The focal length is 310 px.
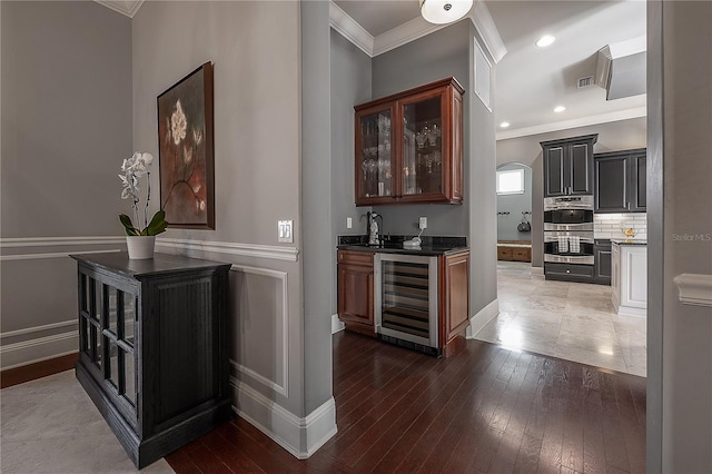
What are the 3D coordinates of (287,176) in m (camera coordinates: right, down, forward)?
(-0.36, -0.32, 1.61)

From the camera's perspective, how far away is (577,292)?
5383 millimetres

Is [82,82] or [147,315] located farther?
[82,82]

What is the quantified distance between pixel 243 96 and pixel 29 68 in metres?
2.26

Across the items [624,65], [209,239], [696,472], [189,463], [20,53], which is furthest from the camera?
[624,65]

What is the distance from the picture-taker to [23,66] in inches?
101

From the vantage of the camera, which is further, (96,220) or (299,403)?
(96,220)

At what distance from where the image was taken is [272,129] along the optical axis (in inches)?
66.2

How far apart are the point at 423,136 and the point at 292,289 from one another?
2.38m

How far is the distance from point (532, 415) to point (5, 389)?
3591mm

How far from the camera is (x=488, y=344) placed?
3.05 meters

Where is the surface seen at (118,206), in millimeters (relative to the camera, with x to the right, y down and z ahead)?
(-2412, -311, 3125)

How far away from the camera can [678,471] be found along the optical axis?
2.76 ft

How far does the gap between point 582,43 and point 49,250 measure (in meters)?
6.33

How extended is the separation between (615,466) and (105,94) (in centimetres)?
470

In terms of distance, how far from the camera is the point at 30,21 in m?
2.60

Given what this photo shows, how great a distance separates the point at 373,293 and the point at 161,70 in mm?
2764

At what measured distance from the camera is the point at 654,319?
0.91 meters

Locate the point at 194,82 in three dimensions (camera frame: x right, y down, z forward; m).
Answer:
(-1.15, -1.09, 2.19)

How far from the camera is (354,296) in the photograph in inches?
127

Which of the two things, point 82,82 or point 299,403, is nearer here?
point 299,403

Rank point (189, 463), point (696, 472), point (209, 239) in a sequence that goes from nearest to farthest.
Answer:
point (696, 472), point (189, 463), point (209, 239)

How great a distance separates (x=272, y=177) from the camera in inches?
66.6
